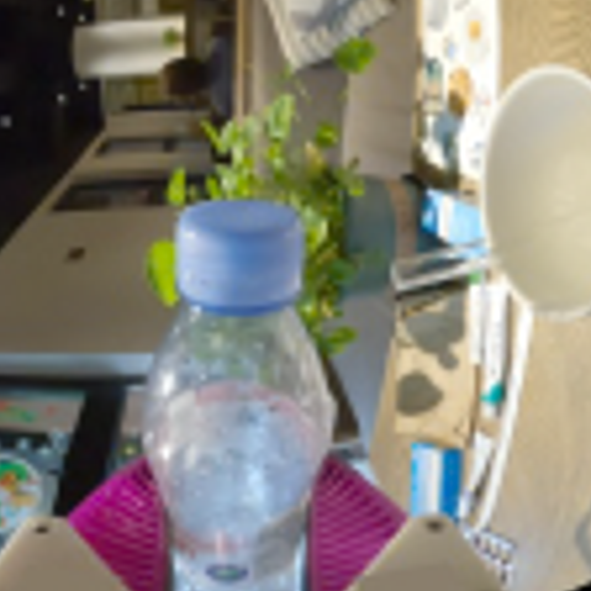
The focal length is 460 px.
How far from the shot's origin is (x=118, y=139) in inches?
212.56

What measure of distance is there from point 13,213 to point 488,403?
3757 millimetres

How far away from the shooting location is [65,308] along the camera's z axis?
6.929ft

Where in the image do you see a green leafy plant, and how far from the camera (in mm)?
(292, 171), 445 mm

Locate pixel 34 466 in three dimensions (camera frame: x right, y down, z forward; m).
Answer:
(-0.881, 0.612, 1.329)

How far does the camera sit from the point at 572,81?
12.3cm

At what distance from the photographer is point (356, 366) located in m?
1.295

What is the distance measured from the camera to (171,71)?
190.0 cm

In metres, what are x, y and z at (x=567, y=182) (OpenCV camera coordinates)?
(0.119, -0.046, 0.169)

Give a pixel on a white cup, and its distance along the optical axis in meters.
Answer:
(588,192), 0.163 meters

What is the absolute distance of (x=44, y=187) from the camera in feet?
12.372

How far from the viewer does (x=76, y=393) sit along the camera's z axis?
1.702 meters

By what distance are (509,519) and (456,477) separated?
9.2cm

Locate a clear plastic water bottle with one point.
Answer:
(240, 424)

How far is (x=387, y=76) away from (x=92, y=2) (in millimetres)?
5467

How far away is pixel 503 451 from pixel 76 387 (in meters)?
1.765

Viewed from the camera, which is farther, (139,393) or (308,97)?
(139,393)

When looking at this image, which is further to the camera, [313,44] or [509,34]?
[313,44]

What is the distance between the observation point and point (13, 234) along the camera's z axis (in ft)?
9.810

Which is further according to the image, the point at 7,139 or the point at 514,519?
the point at 7,139
